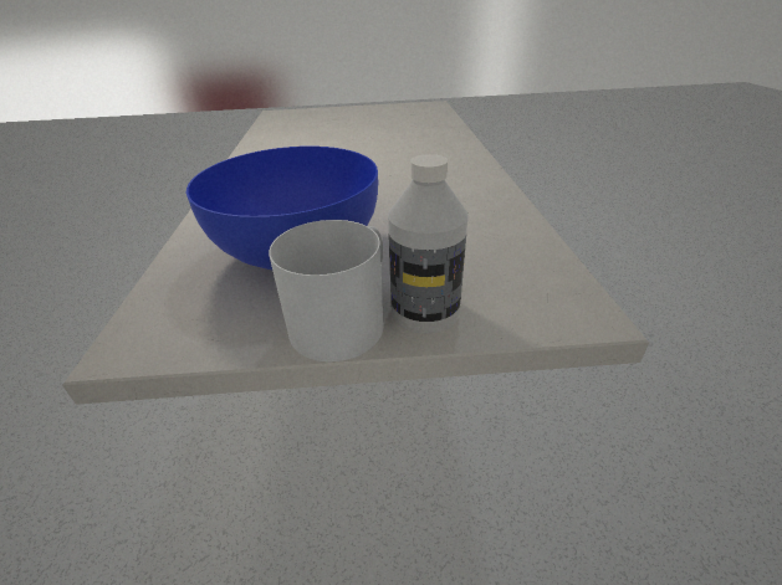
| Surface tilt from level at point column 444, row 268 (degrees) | 90° |
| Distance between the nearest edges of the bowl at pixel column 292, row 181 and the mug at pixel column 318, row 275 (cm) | 0.5 cm |
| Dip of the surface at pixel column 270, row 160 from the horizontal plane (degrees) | 87° |
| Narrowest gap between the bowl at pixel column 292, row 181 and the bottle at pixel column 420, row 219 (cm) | 5.4 cm |
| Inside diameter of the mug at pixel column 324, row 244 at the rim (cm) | 9.2 cm |
